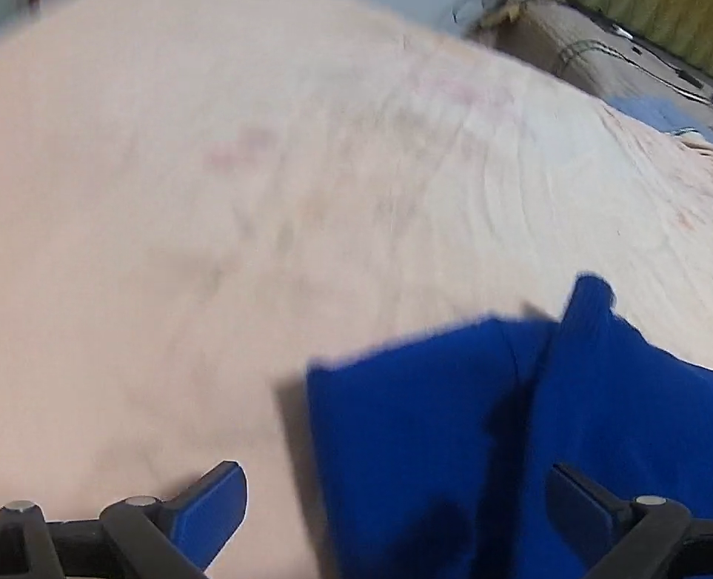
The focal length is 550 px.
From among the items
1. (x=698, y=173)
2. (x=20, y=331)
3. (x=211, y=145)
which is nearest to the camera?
(x=20, y=331)

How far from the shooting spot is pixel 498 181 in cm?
34.9

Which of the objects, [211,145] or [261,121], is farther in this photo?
[261,121]

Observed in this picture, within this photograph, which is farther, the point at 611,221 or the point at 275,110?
the point at 611,221

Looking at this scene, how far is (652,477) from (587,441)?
1.56 inches

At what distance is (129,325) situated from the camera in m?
0.20

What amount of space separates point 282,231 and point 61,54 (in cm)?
22.2

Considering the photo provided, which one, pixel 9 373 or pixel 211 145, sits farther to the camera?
pixel 211 145

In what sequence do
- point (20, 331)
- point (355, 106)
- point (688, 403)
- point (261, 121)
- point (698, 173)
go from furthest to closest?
point (698, 173)
point (355, 106)
point (261, 121)
point (688, 403)
point (20, 331)

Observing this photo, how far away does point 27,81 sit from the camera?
0.925 feet

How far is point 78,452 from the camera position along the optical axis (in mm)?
156

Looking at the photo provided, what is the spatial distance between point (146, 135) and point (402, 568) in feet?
0.80

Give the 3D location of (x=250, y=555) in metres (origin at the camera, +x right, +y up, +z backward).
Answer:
(-0.033, -0.080, -0.152)

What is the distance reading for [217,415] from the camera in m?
0.18

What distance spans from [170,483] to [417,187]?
214mm

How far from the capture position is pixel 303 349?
0.21 meters

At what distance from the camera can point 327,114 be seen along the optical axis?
13.43 inches

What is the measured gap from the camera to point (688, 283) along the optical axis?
1.141 feet

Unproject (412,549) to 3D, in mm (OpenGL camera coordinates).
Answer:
(16, -81, -158)

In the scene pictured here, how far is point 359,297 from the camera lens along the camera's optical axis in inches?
9.45

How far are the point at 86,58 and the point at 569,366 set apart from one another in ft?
1.13

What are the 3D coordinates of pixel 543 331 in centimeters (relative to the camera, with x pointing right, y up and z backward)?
(8.5, -1.8, -24.3)

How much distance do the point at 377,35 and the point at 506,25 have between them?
2.585ft
